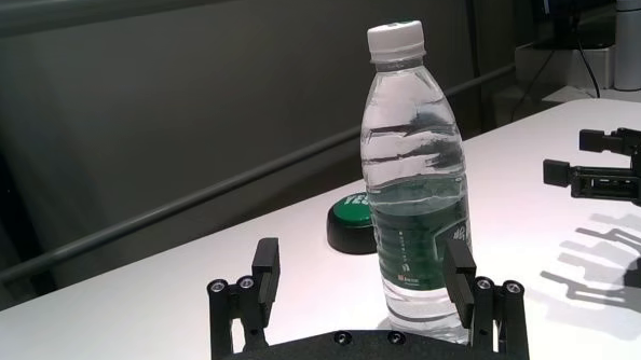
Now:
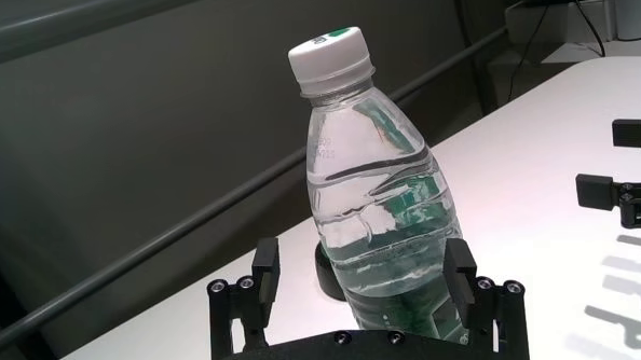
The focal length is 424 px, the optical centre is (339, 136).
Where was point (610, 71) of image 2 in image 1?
[597, 109]
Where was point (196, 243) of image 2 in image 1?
[205, 216]
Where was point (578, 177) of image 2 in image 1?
[545, 161]
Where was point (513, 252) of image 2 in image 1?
[491, 232]
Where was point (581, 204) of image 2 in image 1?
[545, 182]
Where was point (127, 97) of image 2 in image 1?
[167, 73]
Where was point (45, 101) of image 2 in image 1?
[97, 65]
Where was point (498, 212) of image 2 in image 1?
[483, 204]
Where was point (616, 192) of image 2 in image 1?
[571, 173]
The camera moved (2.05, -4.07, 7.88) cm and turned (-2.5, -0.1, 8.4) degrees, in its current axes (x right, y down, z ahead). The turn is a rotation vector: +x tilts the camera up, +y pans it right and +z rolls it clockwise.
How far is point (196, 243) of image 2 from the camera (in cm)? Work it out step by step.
Match in image 1: (205, 216)
Lens distortion: small
With the camera's turn undone = (205, 216) rotated by (2.5, 0.1, -8.4) degrees = (219, 215)
Disparity in y = 215 - 243 = -28 px
Pixels from centre = 215 - 136 = 79 px
Depth = (focal length * move down - pixels from centre * move ahead) / disparity = (424 * (-4.07) - 79 * 7.88) / (-28) = (-1725.68 - 622.52) / (-28) = -2348.2 / (-28) = 83.9 cm
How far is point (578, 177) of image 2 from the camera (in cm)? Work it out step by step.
Match in image 1: (545, 161)
Lens distortion: small
With the camera's turn undone = (545, 161) rotated by (2.5, 0.1, -8.4) degrees = (546, 112)
Disparity in y = 112 - 177 = -65 px
Pixels from centre = 112 - 136 = -24 px
Depth = (focal length * move down - pixels from centre * move ahead) / disparity = (424 * (-4.07) - (-24) * 7.88) / (-65) = (-1725.68 - (-189.12)) / (-65) = -1536.56 / (-65) = 23.6 cm
